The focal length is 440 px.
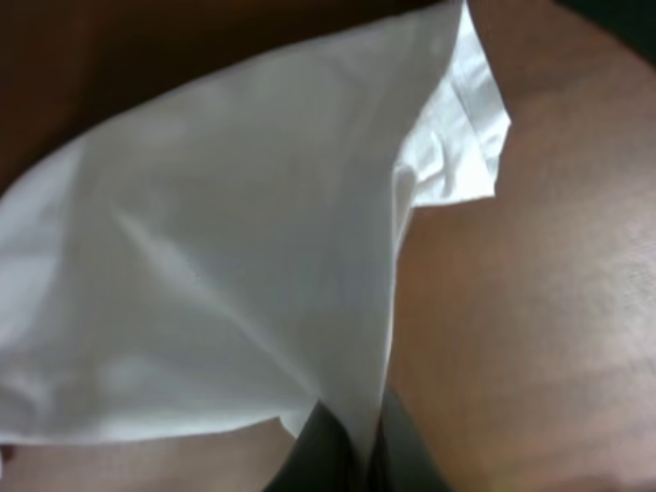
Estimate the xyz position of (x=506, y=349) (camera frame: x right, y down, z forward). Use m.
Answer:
(0.122, 0.070, 0.294)

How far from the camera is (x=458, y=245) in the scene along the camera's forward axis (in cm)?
27.6

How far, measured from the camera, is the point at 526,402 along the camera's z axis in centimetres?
30.5

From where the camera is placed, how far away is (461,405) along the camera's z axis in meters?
0.313

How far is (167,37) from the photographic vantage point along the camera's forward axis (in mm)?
263

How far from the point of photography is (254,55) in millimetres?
259

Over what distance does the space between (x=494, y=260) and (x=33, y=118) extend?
307mm

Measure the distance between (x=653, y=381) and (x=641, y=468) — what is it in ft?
0.245

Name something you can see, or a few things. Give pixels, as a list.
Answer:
- white garment [200, 260]

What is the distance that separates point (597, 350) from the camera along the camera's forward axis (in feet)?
0.931

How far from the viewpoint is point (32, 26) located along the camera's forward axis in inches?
10.82

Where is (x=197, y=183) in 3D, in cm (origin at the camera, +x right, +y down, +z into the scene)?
(-7.4, -3.5, 25.7)

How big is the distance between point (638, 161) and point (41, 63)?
1.188 ft

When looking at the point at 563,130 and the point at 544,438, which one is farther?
the point at 544,438

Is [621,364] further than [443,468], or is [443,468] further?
[443,468]

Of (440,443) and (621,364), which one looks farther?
(440,443)

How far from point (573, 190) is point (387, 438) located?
0.788 feet

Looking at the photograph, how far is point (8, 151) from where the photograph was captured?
30.3 cm
